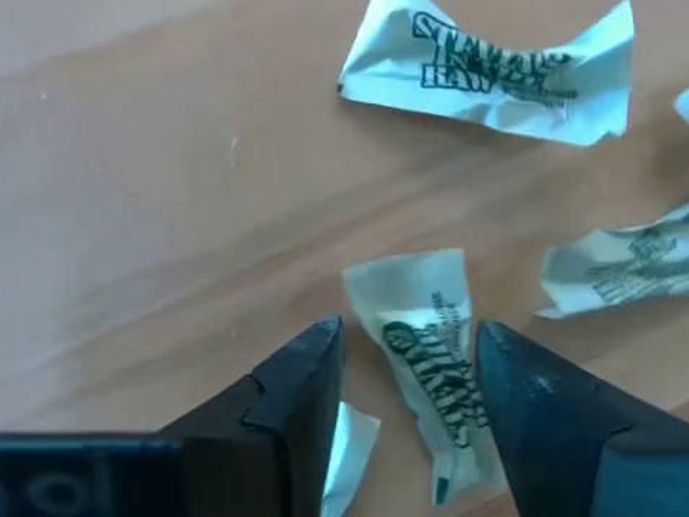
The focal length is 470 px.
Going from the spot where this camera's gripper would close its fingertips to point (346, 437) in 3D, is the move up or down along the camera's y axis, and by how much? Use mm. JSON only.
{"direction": "down", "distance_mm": 18}

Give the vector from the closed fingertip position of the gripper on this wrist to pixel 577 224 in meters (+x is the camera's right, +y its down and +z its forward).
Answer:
(0.041, -0.029, 0.004)

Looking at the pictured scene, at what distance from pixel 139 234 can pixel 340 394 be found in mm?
57

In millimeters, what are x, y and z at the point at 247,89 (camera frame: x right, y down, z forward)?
(-21, -36, 101)

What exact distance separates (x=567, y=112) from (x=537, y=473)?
7.0cm

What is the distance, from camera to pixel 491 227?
4.31 inches

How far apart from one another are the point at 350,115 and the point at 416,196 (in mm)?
23

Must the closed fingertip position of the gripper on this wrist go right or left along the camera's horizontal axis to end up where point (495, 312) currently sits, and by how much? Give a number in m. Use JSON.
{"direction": "right", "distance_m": 0.020}

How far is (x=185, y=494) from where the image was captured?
3.8cm

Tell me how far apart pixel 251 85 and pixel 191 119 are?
0.58 inches

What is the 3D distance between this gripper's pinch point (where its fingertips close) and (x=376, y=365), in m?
0.010

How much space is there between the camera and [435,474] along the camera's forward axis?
11.4 cm

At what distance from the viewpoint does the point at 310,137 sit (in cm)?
10.3

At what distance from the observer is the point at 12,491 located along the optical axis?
38 millimetres

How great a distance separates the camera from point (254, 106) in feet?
0.332

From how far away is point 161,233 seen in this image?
102mm

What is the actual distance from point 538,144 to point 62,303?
0.369ft

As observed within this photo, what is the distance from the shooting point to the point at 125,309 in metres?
0.102

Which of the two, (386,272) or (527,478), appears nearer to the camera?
(527,478)

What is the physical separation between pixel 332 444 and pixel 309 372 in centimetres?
2.9

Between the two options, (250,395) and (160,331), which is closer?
(250,395)

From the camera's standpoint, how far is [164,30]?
0.321ft

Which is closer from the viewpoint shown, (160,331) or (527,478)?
(527,478)

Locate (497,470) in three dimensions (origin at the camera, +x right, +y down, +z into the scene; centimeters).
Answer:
(3.9, 5.4, 11.6)

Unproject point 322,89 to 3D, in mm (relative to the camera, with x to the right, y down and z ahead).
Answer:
(-5, -37, 102)
